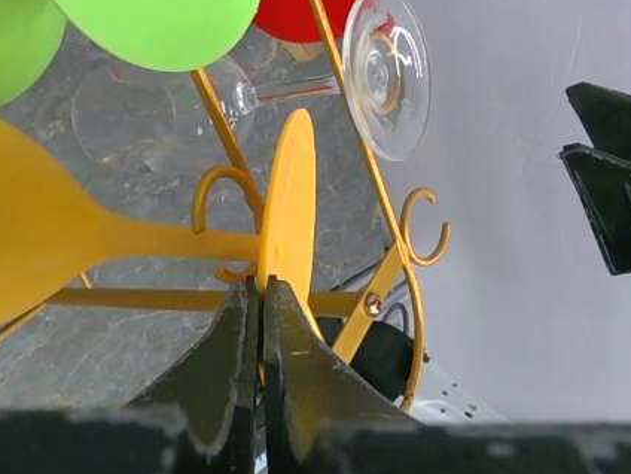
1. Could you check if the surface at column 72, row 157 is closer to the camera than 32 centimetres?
no
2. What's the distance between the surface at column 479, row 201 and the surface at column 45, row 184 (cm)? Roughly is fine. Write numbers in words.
seventy-nine centimetres
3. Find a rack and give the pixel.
column 384, row 282
